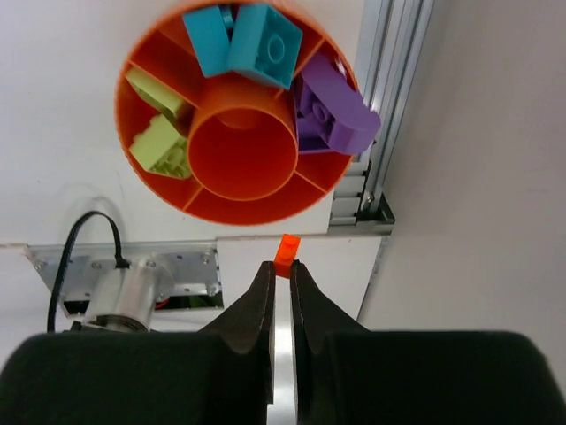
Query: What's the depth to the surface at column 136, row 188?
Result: 34.0 centimetres
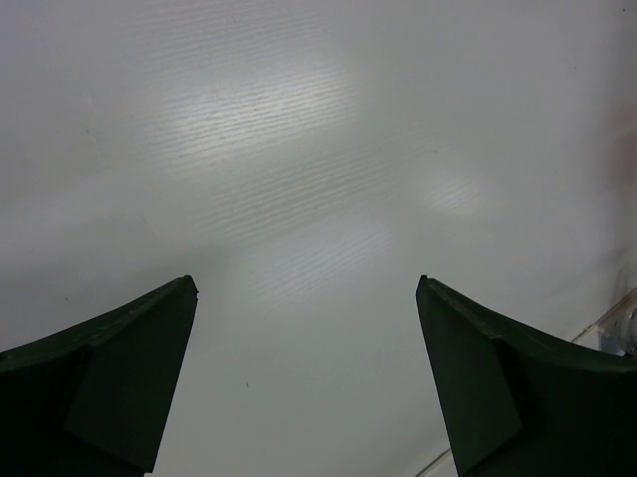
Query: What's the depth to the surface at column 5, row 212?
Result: 19.5 centimetres
